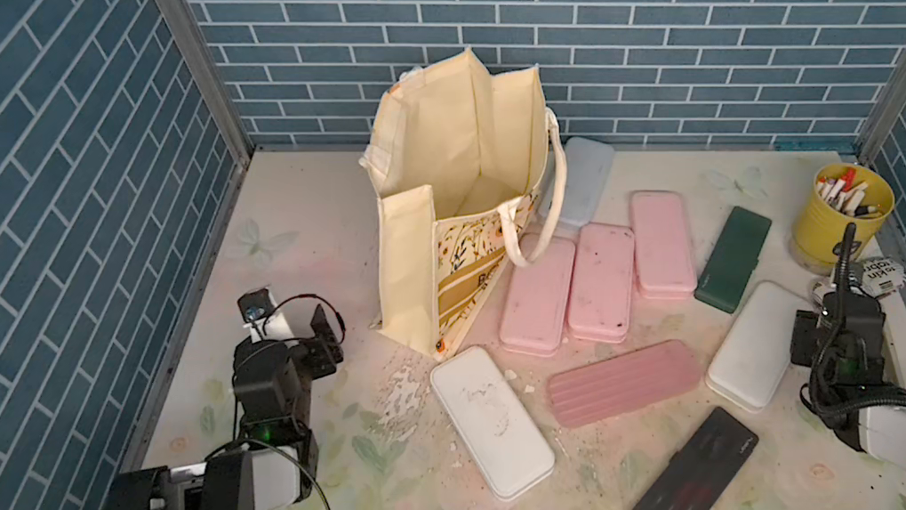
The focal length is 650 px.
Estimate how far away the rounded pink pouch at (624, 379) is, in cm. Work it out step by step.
Physical span ≈ 22.9 cm
Edge pixels: (551, 405), (697, 353)
Apparent span = √((697 - 551)² + (405 - 353)²) = 155 px
Distance = focal length · physical span / apparent span = 650 · 22.9 / 155 = 96.0 cm
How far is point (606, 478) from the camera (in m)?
0.857
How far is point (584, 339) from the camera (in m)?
0.982
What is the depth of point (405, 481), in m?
0.851
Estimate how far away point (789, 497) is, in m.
0.845
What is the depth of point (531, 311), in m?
0.978
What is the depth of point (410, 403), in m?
0.920
